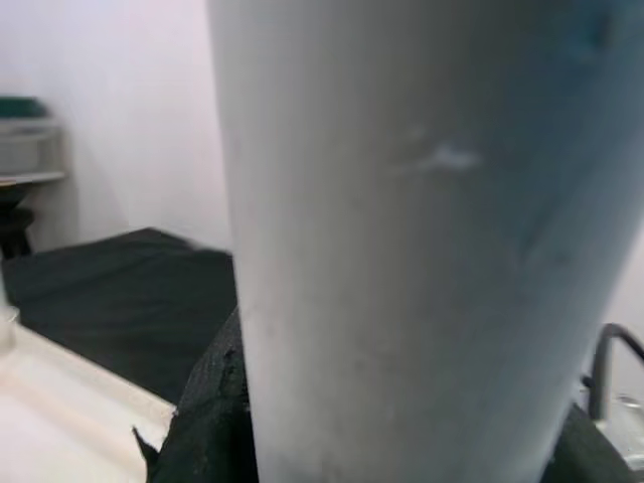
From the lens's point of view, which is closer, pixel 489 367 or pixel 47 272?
pixel 489 367

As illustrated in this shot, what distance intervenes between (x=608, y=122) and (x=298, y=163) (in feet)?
0.11

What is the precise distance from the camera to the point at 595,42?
0.04 metres

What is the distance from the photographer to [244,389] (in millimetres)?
65

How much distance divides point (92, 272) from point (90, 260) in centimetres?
3.6

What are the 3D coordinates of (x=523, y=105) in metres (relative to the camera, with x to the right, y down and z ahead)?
(0.020, -0.014, 0.042)

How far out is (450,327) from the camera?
0.05 metres

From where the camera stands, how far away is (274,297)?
5.5cm

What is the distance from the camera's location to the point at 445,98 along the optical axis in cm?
4.5

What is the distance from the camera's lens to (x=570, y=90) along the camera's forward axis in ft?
0.14

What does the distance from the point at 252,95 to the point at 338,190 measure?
16 mm

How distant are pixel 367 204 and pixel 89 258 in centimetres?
92.6

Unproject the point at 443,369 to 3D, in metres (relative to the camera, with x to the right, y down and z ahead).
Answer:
(0.014, 0.016, 0.051)

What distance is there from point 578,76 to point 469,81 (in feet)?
0.03

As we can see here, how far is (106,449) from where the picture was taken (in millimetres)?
379

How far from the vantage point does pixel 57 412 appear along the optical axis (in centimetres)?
42.0

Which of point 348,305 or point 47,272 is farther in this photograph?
point 47,272

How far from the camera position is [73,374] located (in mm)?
481

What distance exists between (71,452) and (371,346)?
1.438 ft

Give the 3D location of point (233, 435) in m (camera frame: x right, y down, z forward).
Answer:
(-0.014, 0.029, 0.061)
